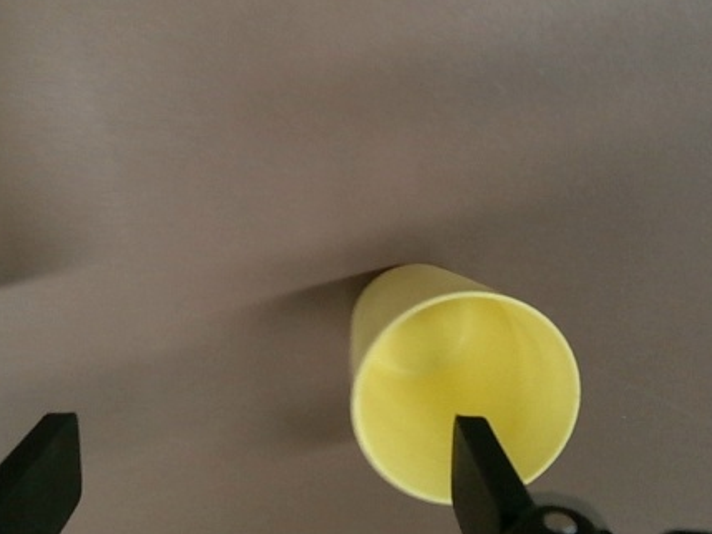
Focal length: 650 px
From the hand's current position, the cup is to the right.
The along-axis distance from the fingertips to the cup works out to 5.0 inches.
